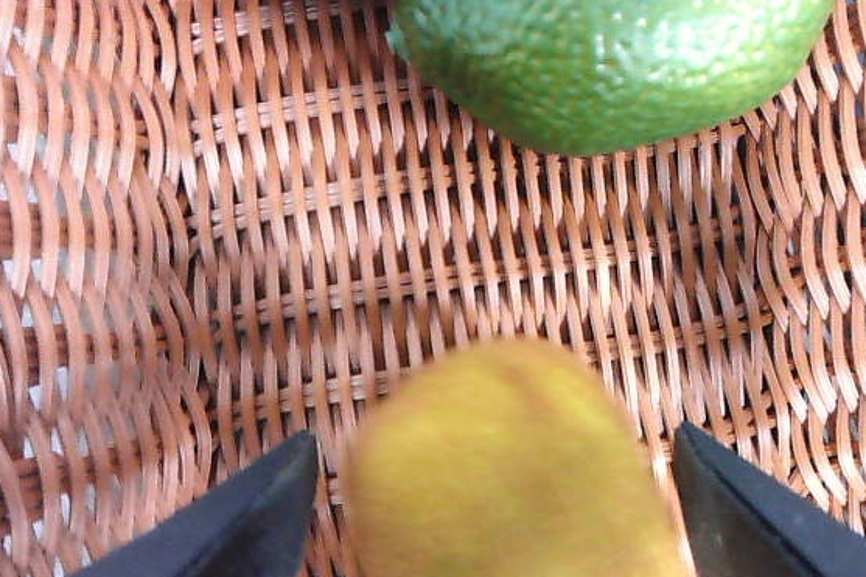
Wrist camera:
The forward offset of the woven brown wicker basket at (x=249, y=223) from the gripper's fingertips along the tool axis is 0.052 m.
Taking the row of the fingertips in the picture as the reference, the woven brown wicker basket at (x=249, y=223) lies above it.
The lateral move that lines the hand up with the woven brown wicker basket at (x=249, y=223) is 0.058 m left.
